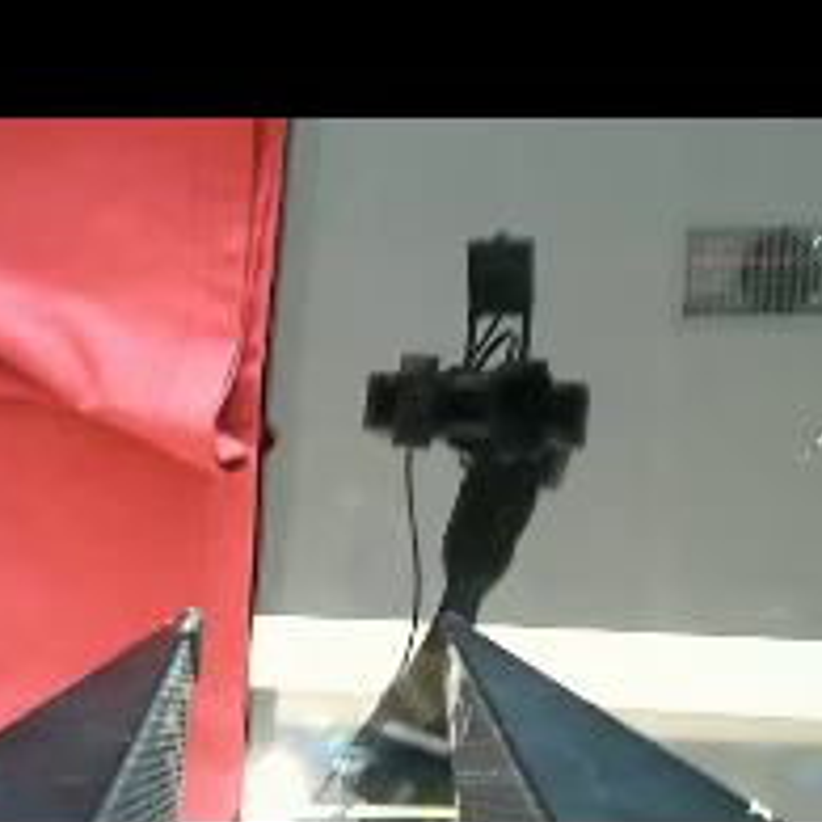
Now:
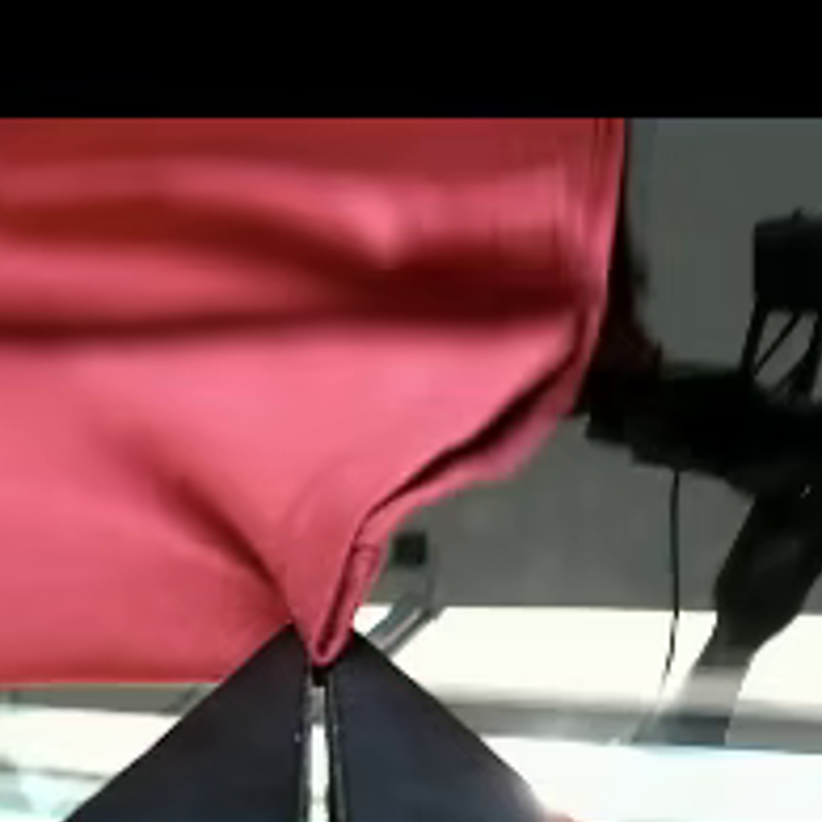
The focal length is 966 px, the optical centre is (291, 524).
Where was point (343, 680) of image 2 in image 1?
on the gripper
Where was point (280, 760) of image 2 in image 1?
on the gripper
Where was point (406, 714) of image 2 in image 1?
on the gripper
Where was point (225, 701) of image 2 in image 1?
on the gripper
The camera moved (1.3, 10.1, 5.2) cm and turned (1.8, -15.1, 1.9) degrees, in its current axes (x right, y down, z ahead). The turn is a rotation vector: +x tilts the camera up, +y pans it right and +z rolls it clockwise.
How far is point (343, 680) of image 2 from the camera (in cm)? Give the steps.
Match in image 1: it moves with the camera, so can't triangulate
Estimated depth ≈ 13.9 cm
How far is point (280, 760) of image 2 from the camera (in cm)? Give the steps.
Match in image 1: it moves with the camera, so can't triangulate
Estimated depth ≈ 11.4 cm
